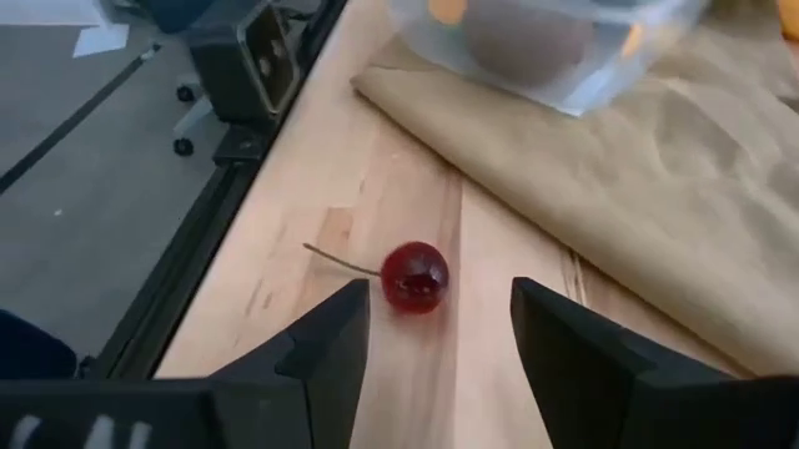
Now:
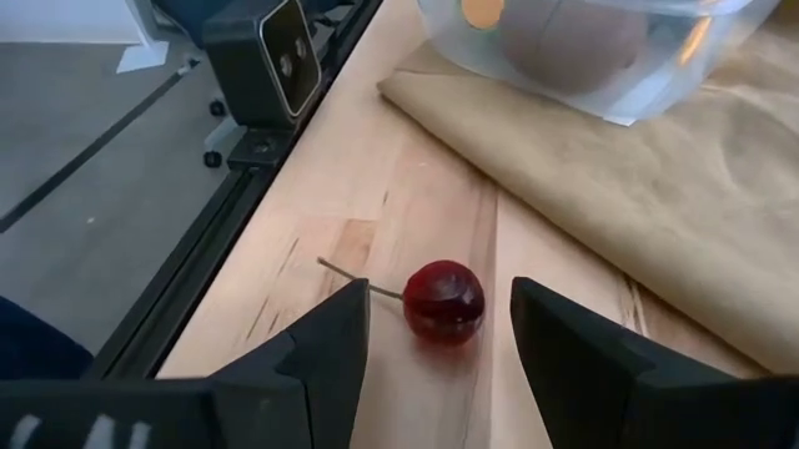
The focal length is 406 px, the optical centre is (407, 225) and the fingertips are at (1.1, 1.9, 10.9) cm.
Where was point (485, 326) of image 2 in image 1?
[450, 295]
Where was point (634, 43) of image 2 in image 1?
[582, 40]
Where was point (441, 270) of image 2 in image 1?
[412, 250]
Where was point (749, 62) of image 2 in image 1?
[683, 57]
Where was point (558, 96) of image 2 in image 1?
[518, 90]
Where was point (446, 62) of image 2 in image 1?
[414, 57]
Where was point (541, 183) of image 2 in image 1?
[500, 171]
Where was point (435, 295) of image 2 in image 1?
[407, 272]
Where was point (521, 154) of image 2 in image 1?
[483, 145]
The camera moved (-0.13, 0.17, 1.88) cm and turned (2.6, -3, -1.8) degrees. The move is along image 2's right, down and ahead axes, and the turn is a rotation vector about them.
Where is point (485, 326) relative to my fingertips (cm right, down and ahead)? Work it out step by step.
In image 1: (450, 295)
Lens distortion: small
Without the rotation = (450, 295) rotated by (-2.6, 3, 1.8) degrees = (470, 316)
Parallax in x = 470 - 485 = -15 px
Pixels from centre = 470 - 407 = 63 px
Depth = (focal length * move right - pixels from centre * move ahead) / parallax = (406 * (-0.13) - 63 * 1.88) / (-15) = (-52.78 - 118.44) / (-15) = -171.22 / (-15) = 11.4 cm
Right of the camera = (x - centre x) * depth / focal length = (485 - 407) * 11.4 / 406 = 2.2 cm
Down from the camera = (y - centre y) * depth / focal length = (326 - 225) * 11.4 / 406 = 2.8 cm
From the fingertips = (right, down, depth) - fingertips = (2.2, 2.8, 11.4) - (1.1, 1.9, 10.9) = (1.1, 0.9, 0.5) cm
Would the fingertips close on that exact spot? maybe
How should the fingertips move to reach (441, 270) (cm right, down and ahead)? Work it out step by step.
In image 1: (412, 250)
Lens distortion: small
Without the rotation = (412, 250) rotated by (-2.6, 3, 1.8) degrees = (432, 269)
Parallax in x = 432 - 441 = -9 px, too small to triangulate
Depth ≈ 11.2 cm
Right of the camera = (x - centre x) * depth / focal length = (441 - 407) * 11.2 / 406 = 0.9 cm
Down from the camera = (y - centre y) * depth / focal length = (270 - 225) * 11.2 / 406 = 1.2 cm
From the fingertips = (right, down, depth) - fingertips = (0.9, 1.2, 11.2) - (1.1, 1.9, 10.9) = (-0.2, -0.7, 0.3) cm
Would the fingertips close on that exact spot? yes
